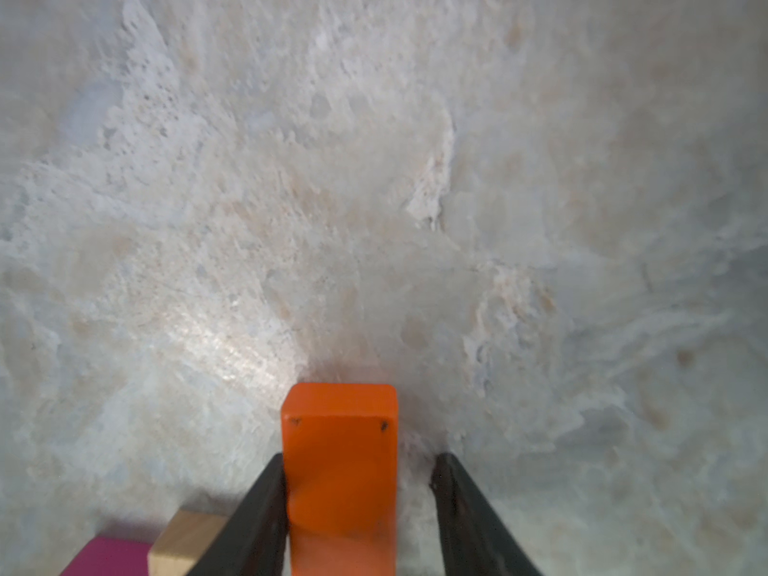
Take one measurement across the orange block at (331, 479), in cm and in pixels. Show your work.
Physical size ≈ 2.8 cm
Endpoints: (286, 479), (396, 479)
Apparent size = 396 - 286 = 110 px
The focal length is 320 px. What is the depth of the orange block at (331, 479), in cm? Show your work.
Distance = focal length × physical size / apparent size = 320 × 2.8 / 110 = 8.1 cm
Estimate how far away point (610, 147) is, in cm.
8.1
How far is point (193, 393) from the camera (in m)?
0.10
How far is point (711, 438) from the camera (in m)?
0.09
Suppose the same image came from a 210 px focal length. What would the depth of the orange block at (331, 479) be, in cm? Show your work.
Distance = focal length × physical size / apparent size = 210 × 2.8 / 110 = 5.3 cm
